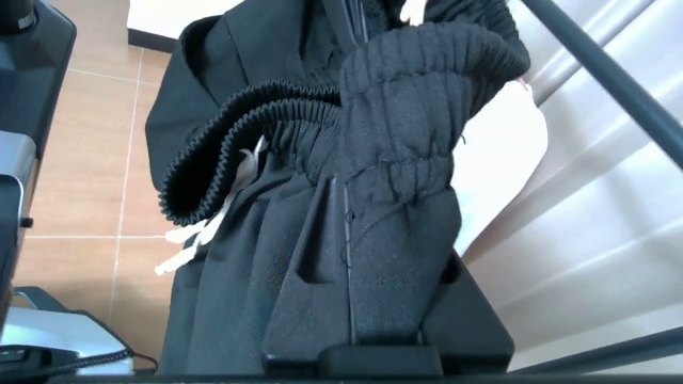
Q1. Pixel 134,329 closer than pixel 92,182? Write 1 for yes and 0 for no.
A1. 1

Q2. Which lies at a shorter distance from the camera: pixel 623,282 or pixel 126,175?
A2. Pixel 623,282

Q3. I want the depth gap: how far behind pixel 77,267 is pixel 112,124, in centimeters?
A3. 31.1 cm

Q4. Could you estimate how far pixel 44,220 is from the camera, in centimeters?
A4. 102.9 cm

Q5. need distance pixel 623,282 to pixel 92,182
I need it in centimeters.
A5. 146.8 cm

